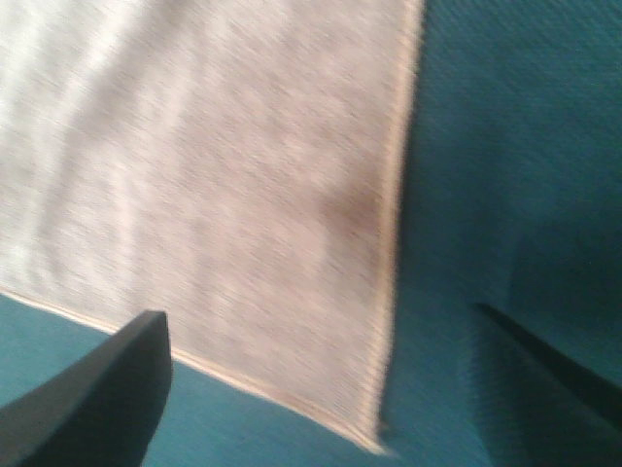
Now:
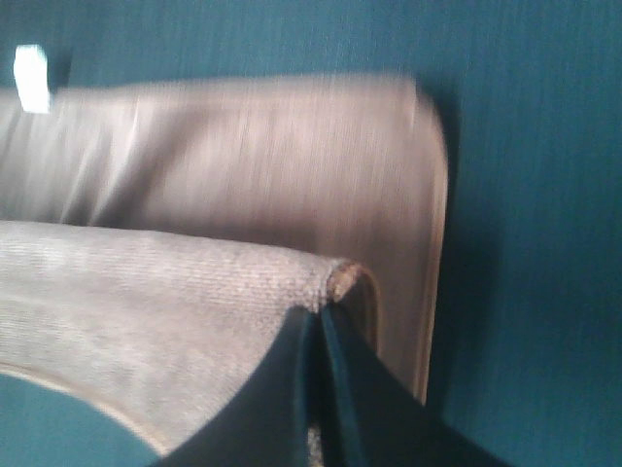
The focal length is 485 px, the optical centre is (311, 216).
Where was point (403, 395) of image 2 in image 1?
on the gripper
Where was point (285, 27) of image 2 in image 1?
out of view
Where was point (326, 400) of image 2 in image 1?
on the gripper
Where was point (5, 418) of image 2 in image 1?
out of view
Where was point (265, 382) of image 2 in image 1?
on the gripper
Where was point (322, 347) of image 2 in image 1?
on the gripper
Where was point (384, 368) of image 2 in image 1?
on the gripper
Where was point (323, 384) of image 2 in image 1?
on the gripper
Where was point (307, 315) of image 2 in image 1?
on the gripper
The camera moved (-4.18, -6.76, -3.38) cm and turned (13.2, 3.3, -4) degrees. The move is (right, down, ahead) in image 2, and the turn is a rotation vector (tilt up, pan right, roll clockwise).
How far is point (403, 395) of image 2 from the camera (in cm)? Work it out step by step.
Match in image 1: it moves with the camera, so can't triangulate
Estimated depth: about 7.9 cm
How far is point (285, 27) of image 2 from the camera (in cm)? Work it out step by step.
Match in image 1: out of view, so can't triangulate
Estimated depth: about 21.7 cm
